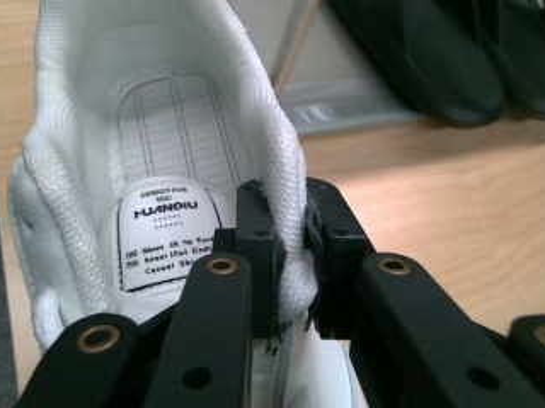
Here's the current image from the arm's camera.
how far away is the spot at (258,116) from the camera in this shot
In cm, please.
10.3 cm

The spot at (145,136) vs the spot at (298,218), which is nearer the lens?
the spot at (298,218)

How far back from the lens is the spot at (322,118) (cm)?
27.6 cm

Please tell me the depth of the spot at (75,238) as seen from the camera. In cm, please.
9.1 cm

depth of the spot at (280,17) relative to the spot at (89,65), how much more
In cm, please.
17.0 cm

